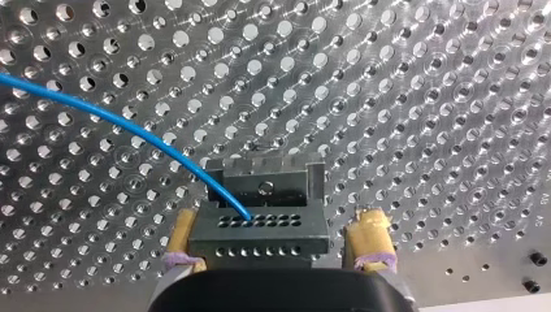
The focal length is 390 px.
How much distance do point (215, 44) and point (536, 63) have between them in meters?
0.201

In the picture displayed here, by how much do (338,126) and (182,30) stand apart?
0.113m

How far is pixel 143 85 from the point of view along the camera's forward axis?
23.7 centimetres

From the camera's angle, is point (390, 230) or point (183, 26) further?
point (390, 230)

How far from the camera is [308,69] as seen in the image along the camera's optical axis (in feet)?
0.786

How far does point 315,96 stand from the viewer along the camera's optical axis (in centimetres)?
24.8

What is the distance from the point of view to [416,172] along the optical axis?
278mm

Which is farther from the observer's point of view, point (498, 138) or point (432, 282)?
point (432, 282)

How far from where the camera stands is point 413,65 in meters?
0.243

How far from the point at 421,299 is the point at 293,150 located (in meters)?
0.184

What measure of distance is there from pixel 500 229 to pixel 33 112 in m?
0.341

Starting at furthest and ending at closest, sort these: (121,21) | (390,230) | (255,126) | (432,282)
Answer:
(432,282), (390,230), (255,126), (121,21)

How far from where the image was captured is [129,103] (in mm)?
242

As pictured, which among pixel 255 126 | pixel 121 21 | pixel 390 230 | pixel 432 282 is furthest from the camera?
pixel 432 282

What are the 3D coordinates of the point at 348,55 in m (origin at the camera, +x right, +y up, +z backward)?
(0.043, 0.068, -0.237)

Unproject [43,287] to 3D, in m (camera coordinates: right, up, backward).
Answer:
(-0.180, -0.093, -0.303)

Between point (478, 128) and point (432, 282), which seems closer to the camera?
point (478, 128)

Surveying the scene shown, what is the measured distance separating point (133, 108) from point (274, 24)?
10.1cm

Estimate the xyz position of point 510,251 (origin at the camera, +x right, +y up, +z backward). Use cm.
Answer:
(18.9, -6.9, -31.9)

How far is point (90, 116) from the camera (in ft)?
0.802

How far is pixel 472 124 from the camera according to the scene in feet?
0.867

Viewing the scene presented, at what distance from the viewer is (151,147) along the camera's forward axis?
10.12 inches

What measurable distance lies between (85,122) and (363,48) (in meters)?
0.178
